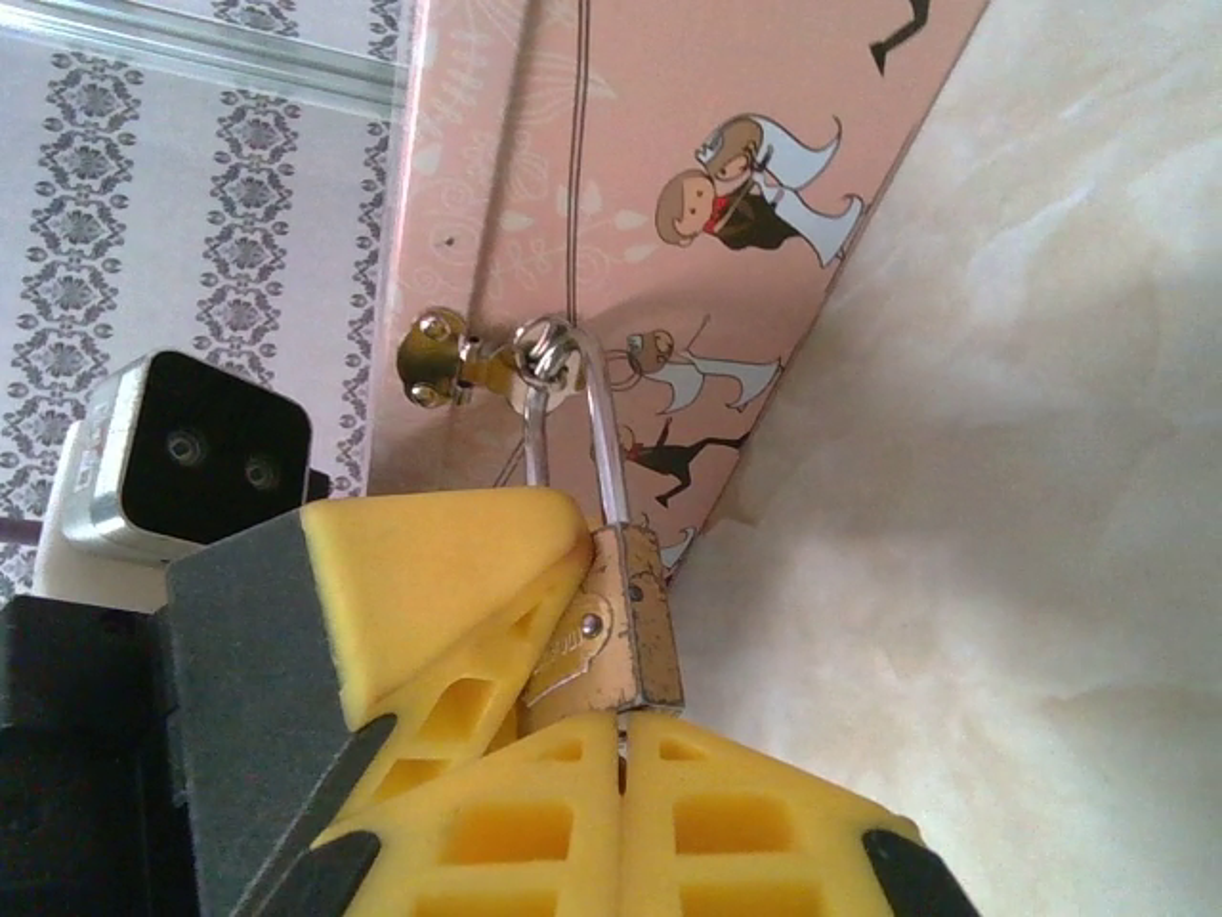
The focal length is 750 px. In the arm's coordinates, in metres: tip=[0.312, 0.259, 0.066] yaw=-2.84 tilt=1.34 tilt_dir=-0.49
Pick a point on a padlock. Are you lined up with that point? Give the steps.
Padlock: at (608, 660)
Going straight down, the gripper lands at: (616, 750)
Offset right in the picture ≈ -0.004 m
Offset up in the picture ≈ 0.011 m
Picture right, in the arm's axes = (cos(yaw), sin(yaw)) = (cos(-2.84), sin(-2.84)) = (-0.955, -0.297)
Picture up, in the arm's axes = (-sin(yaw), cos(yaw)) = (0.297, -0.955)
Move = offset right × picture right + offset up × picture up = -0.004 × (-0.955, -0.297) + 0.011 × (0.297, -0.955) = (0.007, -0.009) m
Target = tip + move = (0.312, 0.259) + (0.007, -0.009) = (0.319, 0.250) m
Length of the move = √(0.007² + (-0.009)²) = 0.011 m
Lined up (within 0.02 m)? 0.011 < 0.02, so yes
